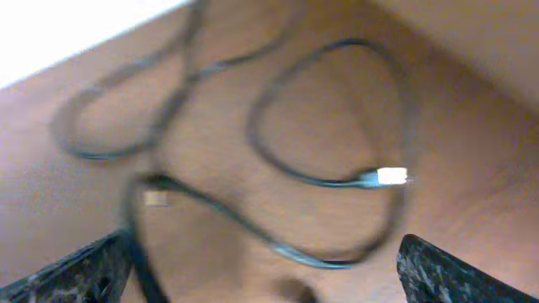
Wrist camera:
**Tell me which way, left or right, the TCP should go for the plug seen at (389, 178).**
right

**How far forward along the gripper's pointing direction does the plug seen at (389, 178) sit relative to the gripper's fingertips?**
roughly 131 mm

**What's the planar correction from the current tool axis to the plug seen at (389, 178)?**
103 mm right, 47 mm down

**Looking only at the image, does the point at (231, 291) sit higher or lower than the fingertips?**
lower

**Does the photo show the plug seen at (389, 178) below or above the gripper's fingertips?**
above

